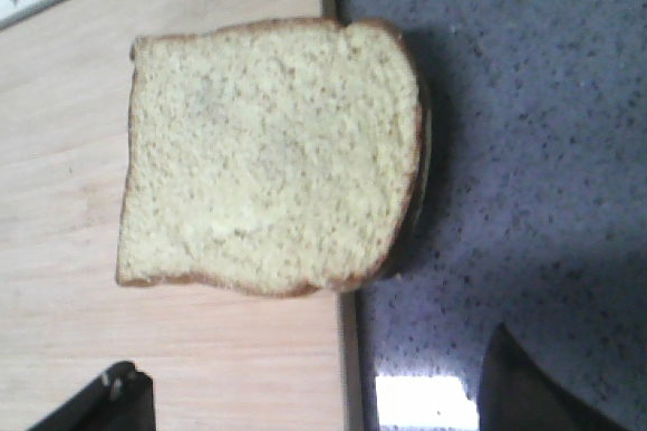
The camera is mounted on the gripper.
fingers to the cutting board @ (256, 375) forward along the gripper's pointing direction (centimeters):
10.7
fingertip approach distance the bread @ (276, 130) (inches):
5.1
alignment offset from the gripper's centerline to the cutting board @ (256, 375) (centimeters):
left 2.3 / down 6.6
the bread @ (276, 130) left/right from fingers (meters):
left 0.014
